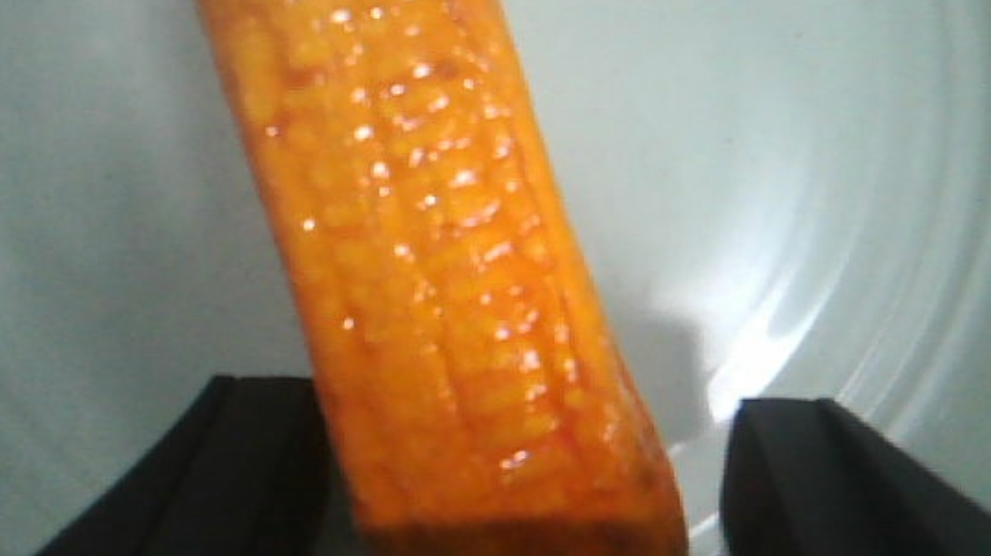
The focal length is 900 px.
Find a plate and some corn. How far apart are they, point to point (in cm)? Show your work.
Plate: at (822, 65), depth ≈ 14.1 cm
Corn: at (518, 516), depth ≈ 9.2 cm
Difference in the image plane ≈ 7.3 cm
Depth difference = 14.1 - 9.2 = 4.9 cm
Distance = √(difference in the image plane² + depth difference²) = √(7.3² + 4.9²) = 8.8 cm
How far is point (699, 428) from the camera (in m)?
0.14
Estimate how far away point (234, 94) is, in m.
0.10
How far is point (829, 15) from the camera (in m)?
0.14
